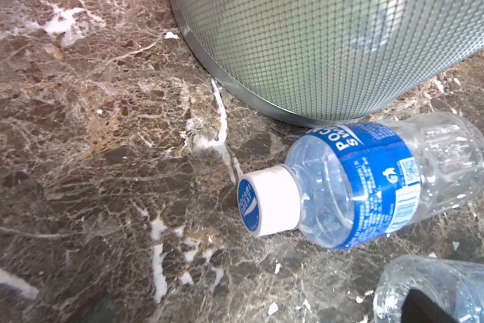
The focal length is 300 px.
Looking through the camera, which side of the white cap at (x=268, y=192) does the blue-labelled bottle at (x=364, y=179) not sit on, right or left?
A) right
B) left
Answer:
B
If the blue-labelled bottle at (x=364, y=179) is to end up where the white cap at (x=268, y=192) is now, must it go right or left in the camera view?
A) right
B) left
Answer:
B
